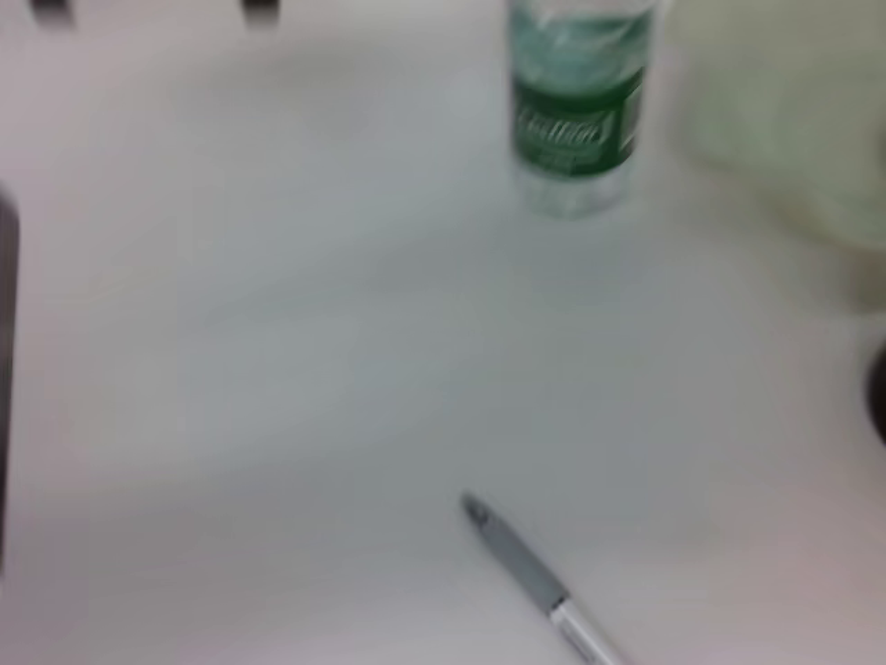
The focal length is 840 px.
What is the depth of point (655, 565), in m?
0.312
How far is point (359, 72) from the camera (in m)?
0.475
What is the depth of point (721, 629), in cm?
30.0
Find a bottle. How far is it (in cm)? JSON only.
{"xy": [579, 51], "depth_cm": 33.1}
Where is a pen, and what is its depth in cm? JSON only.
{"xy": [540, 582], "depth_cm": 30.9}
